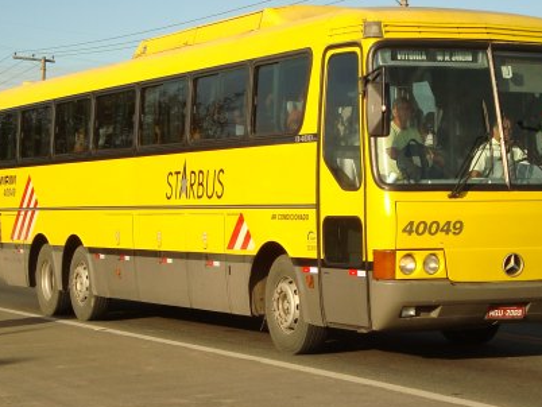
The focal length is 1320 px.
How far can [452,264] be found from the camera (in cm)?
1201

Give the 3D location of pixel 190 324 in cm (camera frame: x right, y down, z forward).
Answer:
(-108, 162, 1780)

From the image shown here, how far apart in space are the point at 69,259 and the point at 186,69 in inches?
177

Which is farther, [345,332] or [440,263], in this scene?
[345,332]

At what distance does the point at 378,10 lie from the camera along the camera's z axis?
12.6 metres

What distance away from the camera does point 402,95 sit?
1220 centimetres

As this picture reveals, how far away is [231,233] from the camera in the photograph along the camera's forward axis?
1492cm

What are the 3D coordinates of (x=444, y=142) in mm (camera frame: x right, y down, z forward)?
(1599, -566, 12152)

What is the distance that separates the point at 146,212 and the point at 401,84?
18.8ft

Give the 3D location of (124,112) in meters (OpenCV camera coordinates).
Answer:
(-1.97, -1.23, 17.86)

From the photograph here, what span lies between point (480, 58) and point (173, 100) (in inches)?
204

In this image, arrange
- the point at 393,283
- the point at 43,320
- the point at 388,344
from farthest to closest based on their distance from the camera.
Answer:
the point at 43,320, the point at 388,344, the point at 393,283

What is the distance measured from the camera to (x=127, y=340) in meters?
15.7

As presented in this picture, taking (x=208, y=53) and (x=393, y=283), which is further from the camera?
(x=208, y=53)

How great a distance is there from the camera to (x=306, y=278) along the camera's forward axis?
13.2 metres

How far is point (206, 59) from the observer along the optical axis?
15820mm

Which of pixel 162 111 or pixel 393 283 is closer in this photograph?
pixel 393 283

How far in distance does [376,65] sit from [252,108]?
260 cm

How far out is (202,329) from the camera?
16979 millimetres

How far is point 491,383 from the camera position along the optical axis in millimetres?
11563

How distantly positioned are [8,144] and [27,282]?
2.62m

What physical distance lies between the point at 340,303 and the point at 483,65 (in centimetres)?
264

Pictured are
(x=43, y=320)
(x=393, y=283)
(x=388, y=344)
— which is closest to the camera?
(x=393, y=283)
